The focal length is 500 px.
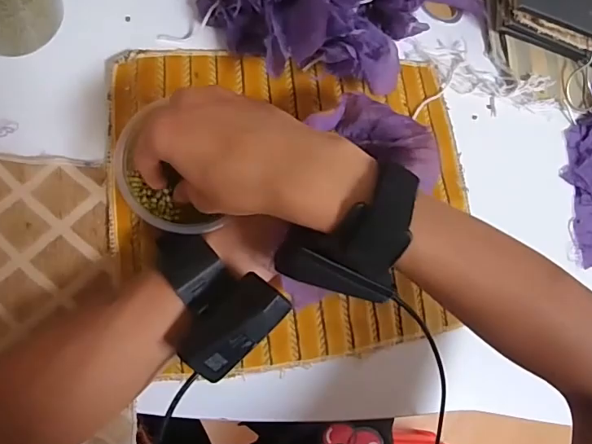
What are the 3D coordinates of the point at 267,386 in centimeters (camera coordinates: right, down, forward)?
(-2.1, 12.4, 36.1)

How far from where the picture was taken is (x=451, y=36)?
1.563ft

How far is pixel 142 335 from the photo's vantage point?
0.302m

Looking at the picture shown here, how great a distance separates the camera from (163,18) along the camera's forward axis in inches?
15.41

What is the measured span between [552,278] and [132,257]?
277 millimetres

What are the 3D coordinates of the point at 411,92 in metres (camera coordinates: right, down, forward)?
(0.109, -0.119, 0.448)

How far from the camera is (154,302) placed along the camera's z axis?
0.303m

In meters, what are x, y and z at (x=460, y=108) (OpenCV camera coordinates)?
(0.162, -0.107, 0.462)

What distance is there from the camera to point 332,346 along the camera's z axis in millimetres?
378

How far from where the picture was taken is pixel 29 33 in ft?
1.077

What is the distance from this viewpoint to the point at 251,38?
0.395 meters

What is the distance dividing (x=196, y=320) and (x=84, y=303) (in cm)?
9.3

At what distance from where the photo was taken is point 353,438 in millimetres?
590

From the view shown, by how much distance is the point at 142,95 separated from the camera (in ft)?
1.217
